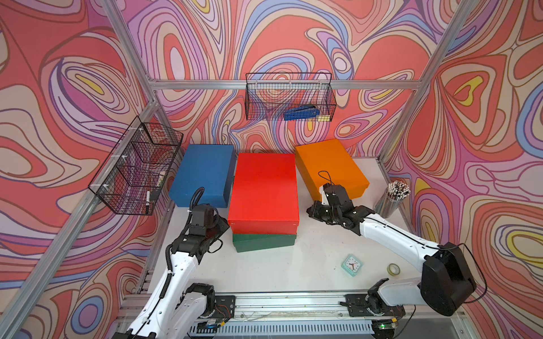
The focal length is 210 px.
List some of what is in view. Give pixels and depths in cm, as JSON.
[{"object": "roll of clear tape", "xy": [392, 270], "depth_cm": 83.1}, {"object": "small teal alarm clock", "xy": [350, 264], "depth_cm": 82.5}, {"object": "yellow item in back basket", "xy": [321, 118], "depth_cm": 85.9}, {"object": "aluminium horizontal back bar", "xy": [409, 85], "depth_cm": 91.7}, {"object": "blue stapler in basket", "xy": [306, 111], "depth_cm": 87.8}, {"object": "metal cup of pencils", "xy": [396, 191], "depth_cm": 85.5}]
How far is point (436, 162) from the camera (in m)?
0.85
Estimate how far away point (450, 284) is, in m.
0.42
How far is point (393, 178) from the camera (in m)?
1.17
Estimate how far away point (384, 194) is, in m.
0.93
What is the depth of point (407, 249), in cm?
47.7
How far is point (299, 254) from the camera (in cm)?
88.9
